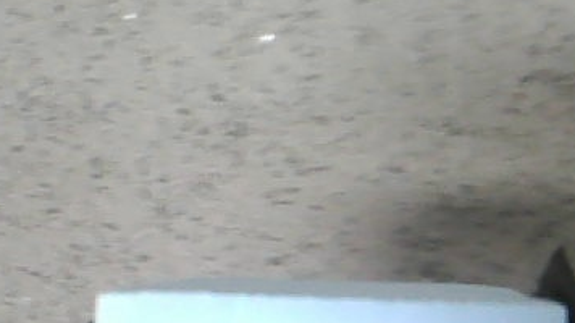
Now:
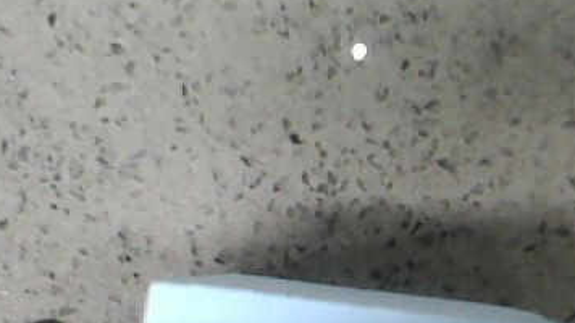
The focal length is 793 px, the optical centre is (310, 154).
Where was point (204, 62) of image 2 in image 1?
[157, 41]
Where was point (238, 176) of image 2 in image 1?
[174, 121]
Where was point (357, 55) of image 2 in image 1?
[262, 39]
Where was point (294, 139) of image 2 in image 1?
[214, 96]
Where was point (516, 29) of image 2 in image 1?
[371, 24]
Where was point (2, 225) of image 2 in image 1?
[15, 148]
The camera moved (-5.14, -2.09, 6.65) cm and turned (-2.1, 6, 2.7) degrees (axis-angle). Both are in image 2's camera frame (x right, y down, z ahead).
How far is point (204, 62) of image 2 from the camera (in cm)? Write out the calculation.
Same point in image 1: (157, 41)
Lens distortion: small
With the camera's turn undone = (157, 41) rotated by (2.1, -6, -2.7) degrees = (62, 17)
Parallax in x = 62 − 204 = -142 px
Pixels from centre = 62 − 310 = -248 px
Depth = (focal length × move right − pixels from centre × move ahead) ÷ parallax = (793 × (-5.14) − (-248) × 6.65) ÷ (-142) = (-4076.02 − (-1649.2)) ÷ (-142) = -2426.82 ÷ (-142) = 17.1 cm
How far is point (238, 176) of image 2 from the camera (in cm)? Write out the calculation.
Same point in image 1: (174, 121)
Lens distortion: small
With the camera's turn undone = (174, 121) rotated by (2.1, -6, -2.7) degrees = (84, 99)
Parallax in x = 84 − 238 = -154 px
Pixels from centre = 84 − 310 = -226 px
Depth = (focal length × move right − pixels from centre × move ahead) ÷ parallax = (793 × (-5.14) − (-226) × 6.65) ÷ (-154) = (-4076.02 − (-1502.9)) ÷ (-154) = -2573.12 ÷ (-154) = 16.7 cm
